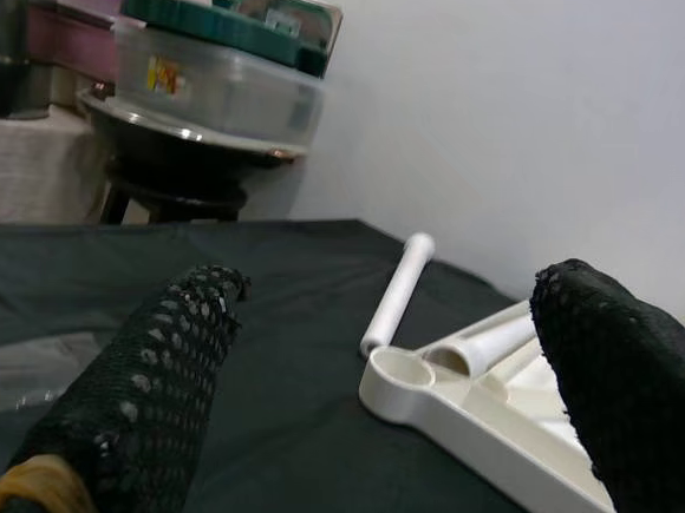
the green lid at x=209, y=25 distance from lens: 720 millimeters
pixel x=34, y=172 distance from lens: 896 millimeters
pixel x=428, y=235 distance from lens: 870 millimeters
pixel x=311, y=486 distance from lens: 274 millimeters
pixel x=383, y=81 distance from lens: 877 millimeters
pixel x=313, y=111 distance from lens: 937 millimeters
